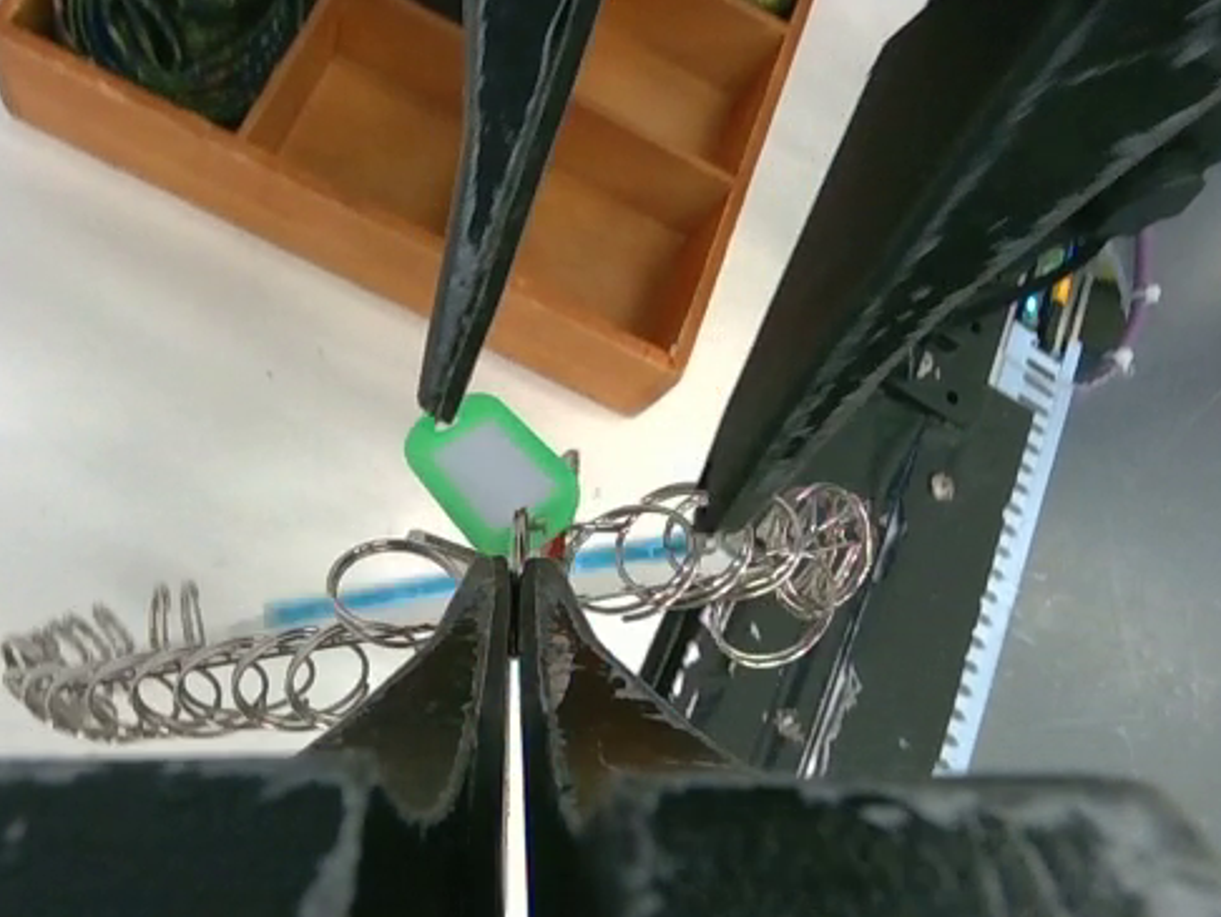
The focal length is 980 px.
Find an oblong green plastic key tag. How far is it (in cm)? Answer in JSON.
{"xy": [483, 466], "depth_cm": 17.5}
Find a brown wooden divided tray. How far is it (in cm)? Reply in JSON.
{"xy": [641, 184], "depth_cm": 39.7}
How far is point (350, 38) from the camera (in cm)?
38.1
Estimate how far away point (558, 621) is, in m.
0.113
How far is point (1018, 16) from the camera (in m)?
0.085
